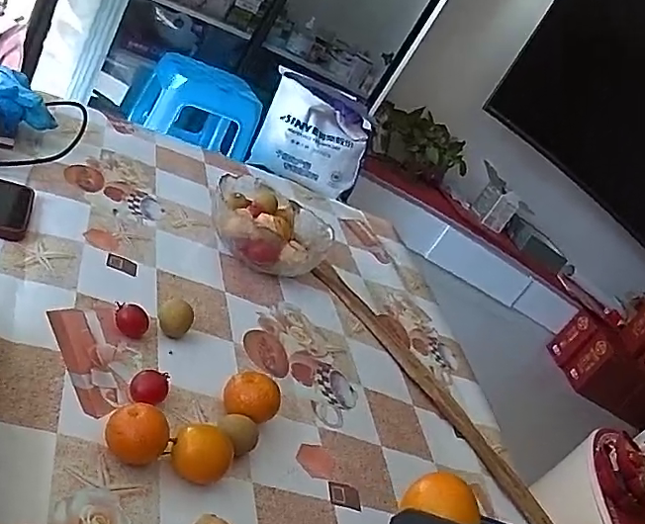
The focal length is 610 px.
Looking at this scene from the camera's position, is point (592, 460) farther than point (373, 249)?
Yes

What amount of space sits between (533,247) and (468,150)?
1.797ft

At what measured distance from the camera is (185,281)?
0.498 metres

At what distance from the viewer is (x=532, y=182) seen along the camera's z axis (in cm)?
266.9

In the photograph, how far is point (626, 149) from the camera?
2.584 m

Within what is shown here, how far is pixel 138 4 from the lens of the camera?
1.800 meters

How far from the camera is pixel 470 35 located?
2.256 metres

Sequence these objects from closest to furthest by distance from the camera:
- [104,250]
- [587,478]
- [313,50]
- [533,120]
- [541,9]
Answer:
[104,250] < [587,478] < [313,50] < [541,9] < [533,120]

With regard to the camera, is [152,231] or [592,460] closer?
[152,231]

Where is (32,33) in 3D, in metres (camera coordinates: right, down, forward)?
(-0.707, -0.650, 1.411)

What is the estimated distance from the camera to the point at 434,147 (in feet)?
7.824

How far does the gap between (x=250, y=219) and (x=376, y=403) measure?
0.195 m

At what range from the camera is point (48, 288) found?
395 millimetres

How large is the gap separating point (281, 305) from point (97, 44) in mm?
1395

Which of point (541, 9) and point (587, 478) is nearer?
point (587, 478)

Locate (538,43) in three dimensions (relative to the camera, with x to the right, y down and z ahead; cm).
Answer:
(90.8, -91.9, 227.2)

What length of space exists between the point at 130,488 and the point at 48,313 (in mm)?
141

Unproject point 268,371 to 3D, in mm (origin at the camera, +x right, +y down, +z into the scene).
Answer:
(-41, 84, 462)

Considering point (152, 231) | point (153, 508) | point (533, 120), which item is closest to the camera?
point (153, 508)

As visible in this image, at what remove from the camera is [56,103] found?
65.2 centimetres

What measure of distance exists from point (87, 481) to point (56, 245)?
0.711 ft

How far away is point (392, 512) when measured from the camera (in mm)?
414

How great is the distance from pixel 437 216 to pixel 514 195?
0.473m
